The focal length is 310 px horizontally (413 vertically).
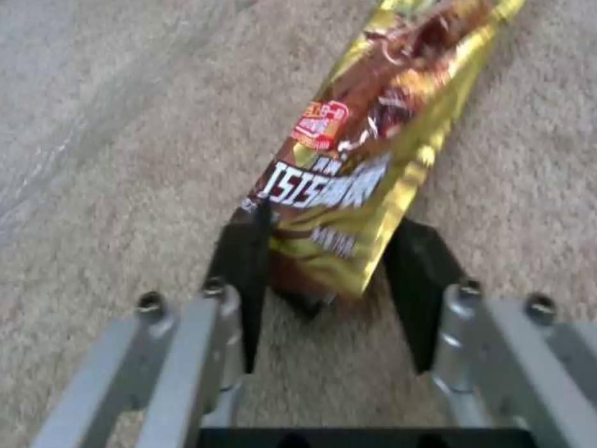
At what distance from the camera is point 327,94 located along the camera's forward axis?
0.431 feet

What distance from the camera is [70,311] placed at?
0.137 m

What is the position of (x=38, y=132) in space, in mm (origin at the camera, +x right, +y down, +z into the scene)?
(-161, -43, 191)

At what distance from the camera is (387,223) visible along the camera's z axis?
105 mm

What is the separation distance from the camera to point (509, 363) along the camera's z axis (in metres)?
0.063

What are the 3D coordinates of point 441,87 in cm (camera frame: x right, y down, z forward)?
(5.7, -4.1, 12.4)

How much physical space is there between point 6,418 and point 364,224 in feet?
0.496

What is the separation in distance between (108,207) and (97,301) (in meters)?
0.039

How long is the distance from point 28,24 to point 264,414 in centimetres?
29.9

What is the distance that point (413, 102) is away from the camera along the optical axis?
4.78 inches

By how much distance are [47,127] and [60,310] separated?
0.341 feet

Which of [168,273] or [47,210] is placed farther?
[47,210]

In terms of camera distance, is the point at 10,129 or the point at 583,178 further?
the point at 10,129

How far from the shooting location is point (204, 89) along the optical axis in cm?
18.1

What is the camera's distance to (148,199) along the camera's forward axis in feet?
0.509

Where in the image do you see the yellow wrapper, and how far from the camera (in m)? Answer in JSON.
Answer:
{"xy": [368, 167], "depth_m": 0.114}

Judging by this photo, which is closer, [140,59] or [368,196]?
[368,196]

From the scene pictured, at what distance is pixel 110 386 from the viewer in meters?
0.061
